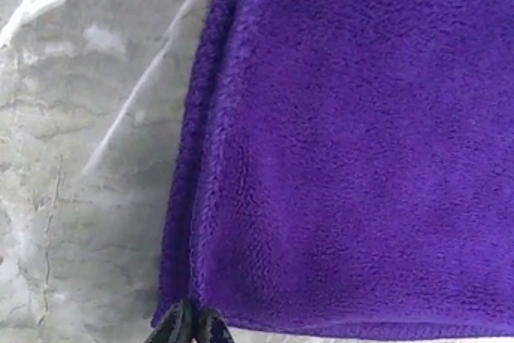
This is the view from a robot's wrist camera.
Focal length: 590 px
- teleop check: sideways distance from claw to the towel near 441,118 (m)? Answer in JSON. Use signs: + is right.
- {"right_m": 0.066}
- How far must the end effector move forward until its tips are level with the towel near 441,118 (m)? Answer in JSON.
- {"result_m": 0.048}
